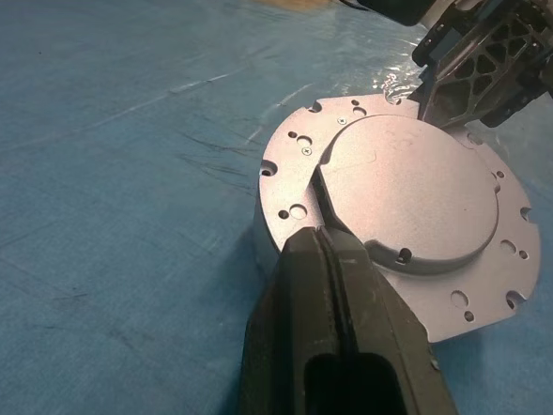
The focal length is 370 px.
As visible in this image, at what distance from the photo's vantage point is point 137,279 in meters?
0.128

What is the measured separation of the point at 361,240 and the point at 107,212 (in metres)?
0.107

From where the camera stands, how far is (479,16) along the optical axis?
158mm

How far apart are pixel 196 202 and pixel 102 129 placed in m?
0.081

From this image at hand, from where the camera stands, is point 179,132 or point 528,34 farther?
point 179,132

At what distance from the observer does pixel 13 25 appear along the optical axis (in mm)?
311

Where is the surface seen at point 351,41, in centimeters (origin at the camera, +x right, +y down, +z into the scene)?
(9.4, -20.7, 45.8)

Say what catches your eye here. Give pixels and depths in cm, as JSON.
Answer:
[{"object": "lid", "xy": [407, 200], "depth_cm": 10.8}]

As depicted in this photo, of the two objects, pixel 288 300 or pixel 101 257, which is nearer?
pixel 288 300

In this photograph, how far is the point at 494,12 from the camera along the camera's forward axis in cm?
15.3

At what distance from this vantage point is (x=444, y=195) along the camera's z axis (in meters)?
0.112

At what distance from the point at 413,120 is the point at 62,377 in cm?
13.3

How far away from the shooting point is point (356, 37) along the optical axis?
1.575 feet

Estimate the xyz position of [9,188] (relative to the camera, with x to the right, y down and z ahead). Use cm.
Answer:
(-11.2, -0.8, 15.3)

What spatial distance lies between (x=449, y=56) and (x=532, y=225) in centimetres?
7.8

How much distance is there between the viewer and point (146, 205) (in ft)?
0.523

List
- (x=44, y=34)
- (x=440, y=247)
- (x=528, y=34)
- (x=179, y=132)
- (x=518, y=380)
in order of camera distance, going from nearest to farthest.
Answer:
(x=440, y=247) → (x=518, y=380) → (x=528, y=34) → (x=179, y=132) → (x=44, y=34)

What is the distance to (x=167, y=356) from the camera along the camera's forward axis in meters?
0.109
